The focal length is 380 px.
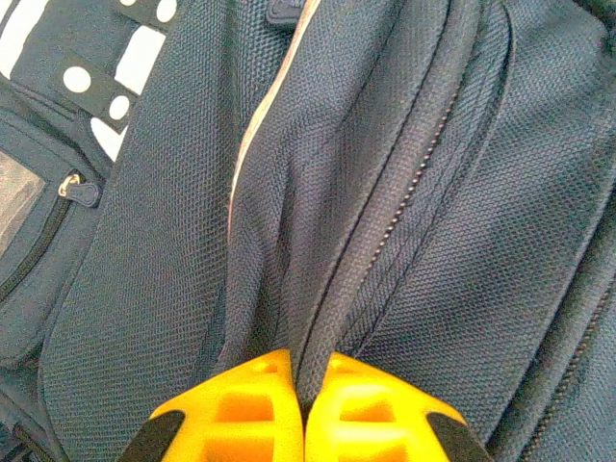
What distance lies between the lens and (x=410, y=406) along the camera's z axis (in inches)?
2.61

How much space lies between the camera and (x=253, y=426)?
60 mm

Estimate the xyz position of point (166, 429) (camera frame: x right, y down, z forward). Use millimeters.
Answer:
(-21, 31, 59)

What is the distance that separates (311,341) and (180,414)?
0.089 feet

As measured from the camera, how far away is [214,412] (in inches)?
2.59

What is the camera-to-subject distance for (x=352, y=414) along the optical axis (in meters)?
0.073

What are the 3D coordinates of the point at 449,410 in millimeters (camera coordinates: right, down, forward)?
(26, 31, 66)

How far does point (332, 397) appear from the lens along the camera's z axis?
0.229ft

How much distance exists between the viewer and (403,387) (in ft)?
0.238

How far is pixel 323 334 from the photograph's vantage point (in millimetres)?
75

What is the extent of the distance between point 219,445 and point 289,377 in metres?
0.021

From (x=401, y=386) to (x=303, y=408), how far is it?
0.020 m

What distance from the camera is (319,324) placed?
0.076 meters

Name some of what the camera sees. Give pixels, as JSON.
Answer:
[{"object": "closed zipper", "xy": [404, 202]}]
